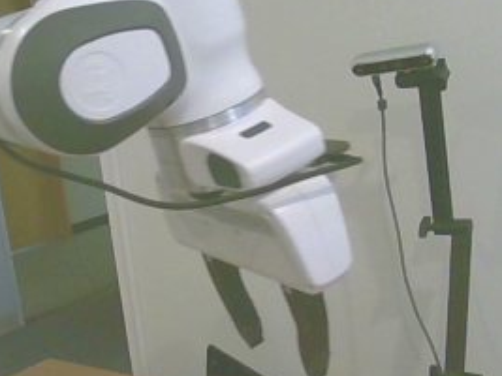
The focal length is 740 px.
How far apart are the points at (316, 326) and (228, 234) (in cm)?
9.4
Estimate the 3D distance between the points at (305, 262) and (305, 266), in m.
0.003
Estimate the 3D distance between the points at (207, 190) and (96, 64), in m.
0.137
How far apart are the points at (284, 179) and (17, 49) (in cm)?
18.1
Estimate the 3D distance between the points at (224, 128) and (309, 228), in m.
0.087
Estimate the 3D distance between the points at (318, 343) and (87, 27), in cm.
28.4
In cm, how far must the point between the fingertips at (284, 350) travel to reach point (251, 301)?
5.2
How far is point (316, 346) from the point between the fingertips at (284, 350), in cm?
5.6
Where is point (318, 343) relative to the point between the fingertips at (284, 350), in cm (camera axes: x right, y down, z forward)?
1.7, -1.1, -5.4
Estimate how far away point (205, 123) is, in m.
0.489
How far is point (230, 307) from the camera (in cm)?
63.6
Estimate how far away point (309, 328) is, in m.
0.546
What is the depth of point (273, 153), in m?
0.462
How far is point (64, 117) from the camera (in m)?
0.432
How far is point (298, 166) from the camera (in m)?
0.470
